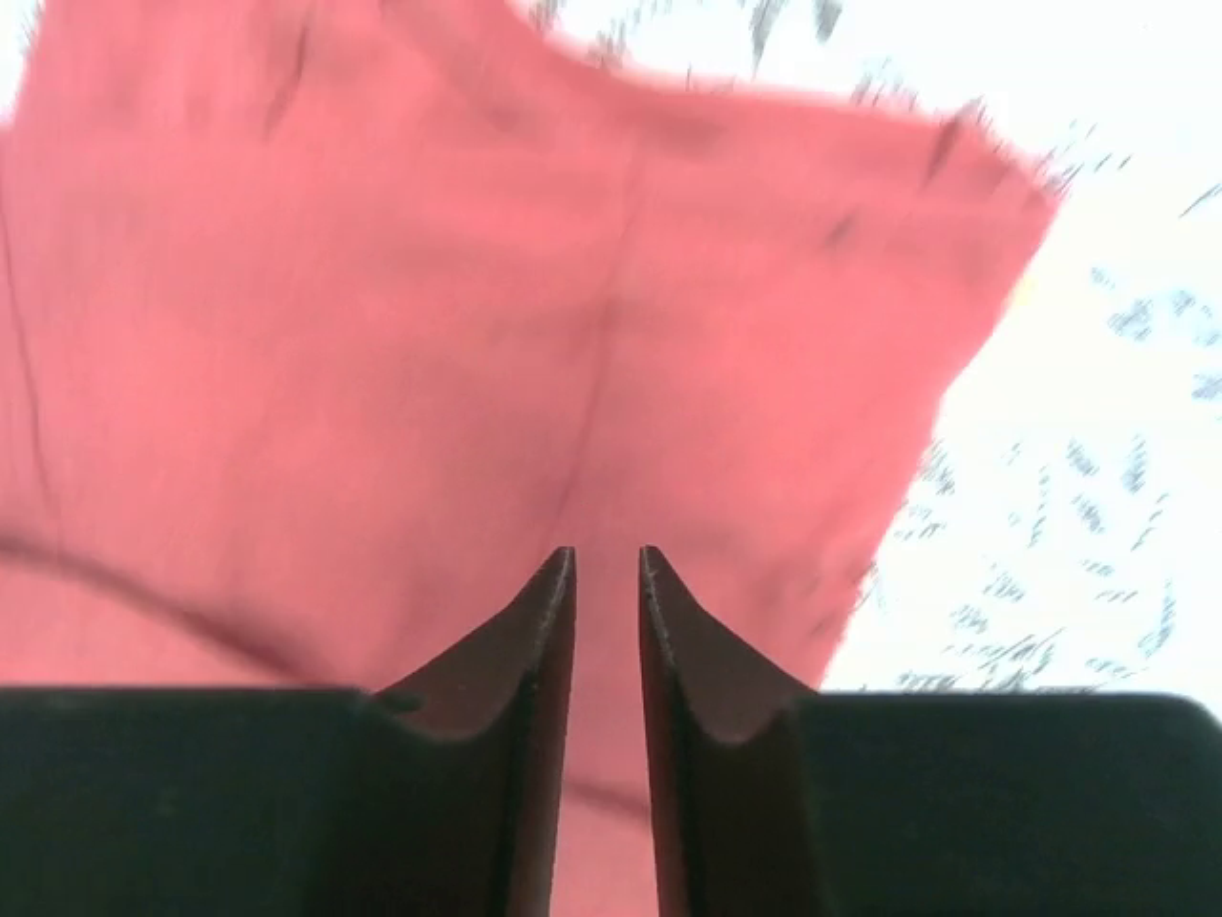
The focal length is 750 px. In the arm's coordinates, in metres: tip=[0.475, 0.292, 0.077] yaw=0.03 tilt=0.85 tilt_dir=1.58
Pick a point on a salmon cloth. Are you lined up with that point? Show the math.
Salmon cloth: at (396, 300)
Going straight down, the gripper lands at: (601, 533)
Gap right in the image: about -0.053 m
Gap up in the image: about 0.061 m
Image right, in the arm's axes = (cos(yaw), sin(yaw)) = (cos(0.03), sin(0.03)) = (1.000, 0.030)
Image up, in the arm's axes = (-sin(yaw), cos(yaw)) = (-0.030, 1.000)
Move = gap right * image right + gap up * image up = -0.053 * (1.000, 0.030) + 0.061 * (-0.030, 1.000) = (-0.055, 0.059) m
Goal = tip + move = (0.475, 0.292) + (-0.055, 0.059) = (0.420, 0.351) m
Length of the move = sqrt((-0.055)^2 + 0.059^2) = 0.081 m
Lined up (within 0.02 m)? 0.081 >= 0.02, so no
